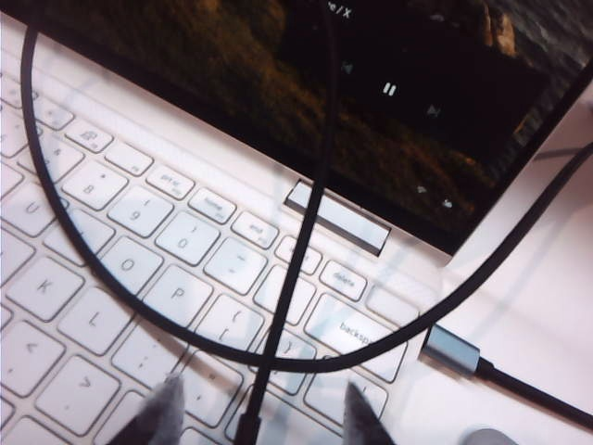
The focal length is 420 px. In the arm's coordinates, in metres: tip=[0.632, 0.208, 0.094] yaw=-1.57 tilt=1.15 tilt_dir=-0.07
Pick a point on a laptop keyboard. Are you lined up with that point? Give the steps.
Laptop keyboard: pixel (112, 233)
Where the gripper would land if lowered vertically: (255, 410)
Error right in the image ≈ -0.051 m
Error up in the image ≈ 0.051 m
Image right, in the arm's axes = (cos(yaw), sin(yaw)) = (cos(-1.57), sin(-1.57)) = (0.001, -1.000)
Image up, in the arm's axes = (-sin(yaw), cos(yaw)) = (1.000, 0.001)
Move = error right * image right + error up * image up = -0.051 * (0.001, -1.000) + 0.051 * (1.000, 0.001) = (0.051, 0.051) m
Goal = tip + move = (0.632, 0.208) + (0.051, 0.051) = (0.683, 0.259) m
Length of the move = sqrt(0.051^2 + 0.051^2) = 0.072 m
Lined up (within 0.02 m)? 0.072 >= 0.02, so no
